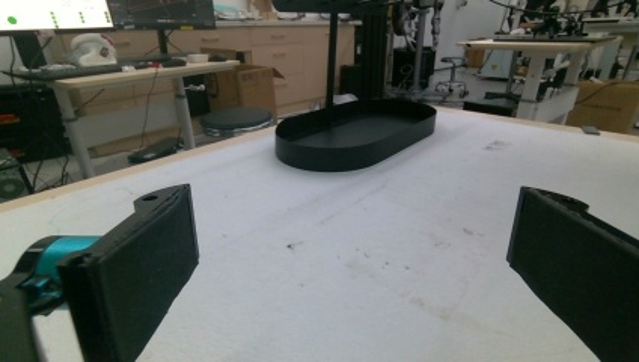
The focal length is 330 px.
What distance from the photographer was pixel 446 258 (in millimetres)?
240

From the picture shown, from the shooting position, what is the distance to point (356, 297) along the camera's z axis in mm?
207

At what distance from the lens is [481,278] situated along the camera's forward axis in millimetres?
220

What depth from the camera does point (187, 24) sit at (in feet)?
5.74

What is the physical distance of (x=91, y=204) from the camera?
32.1 centimetres

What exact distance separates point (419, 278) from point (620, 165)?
356 millimetres

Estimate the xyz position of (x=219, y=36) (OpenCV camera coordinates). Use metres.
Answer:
(-0.775, -1.111, 2.510)

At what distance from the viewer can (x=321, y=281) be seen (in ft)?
0.72

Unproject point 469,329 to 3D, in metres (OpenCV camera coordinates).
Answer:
(0.084, 0.084, 0.183)

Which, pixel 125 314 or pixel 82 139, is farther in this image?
pixel 82 139

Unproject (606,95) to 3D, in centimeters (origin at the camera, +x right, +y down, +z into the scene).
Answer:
(207.3, -61.7, 234.6)

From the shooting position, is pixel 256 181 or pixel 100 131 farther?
pixel 100 131

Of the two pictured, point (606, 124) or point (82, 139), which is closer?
point (82, 139)

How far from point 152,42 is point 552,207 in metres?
2.47

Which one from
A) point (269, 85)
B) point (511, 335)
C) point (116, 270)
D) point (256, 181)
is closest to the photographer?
point (116, 270)

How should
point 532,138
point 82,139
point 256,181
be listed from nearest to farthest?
1. point 256,181
2. point 532,138
3. point 82,139

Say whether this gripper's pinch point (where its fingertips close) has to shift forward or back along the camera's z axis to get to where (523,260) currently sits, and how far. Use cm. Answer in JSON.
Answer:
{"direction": "back", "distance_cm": 2.4}

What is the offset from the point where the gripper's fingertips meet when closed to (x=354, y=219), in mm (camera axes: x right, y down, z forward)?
(21, 26, 176)

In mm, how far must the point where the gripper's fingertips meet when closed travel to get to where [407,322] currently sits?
113

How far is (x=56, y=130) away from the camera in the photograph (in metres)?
2.00

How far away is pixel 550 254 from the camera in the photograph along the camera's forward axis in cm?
7.9

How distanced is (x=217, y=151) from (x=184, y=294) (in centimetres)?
26.9

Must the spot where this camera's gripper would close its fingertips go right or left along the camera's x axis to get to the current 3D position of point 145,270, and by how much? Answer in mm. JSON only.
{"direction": "left", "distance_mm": 44}

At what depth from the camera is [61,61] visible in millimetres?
1506

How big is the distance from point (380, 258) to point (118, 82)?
1.37m

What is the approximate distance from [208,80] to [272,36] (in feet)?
2.71

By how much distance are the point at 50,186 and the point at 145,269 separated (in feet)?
7.42
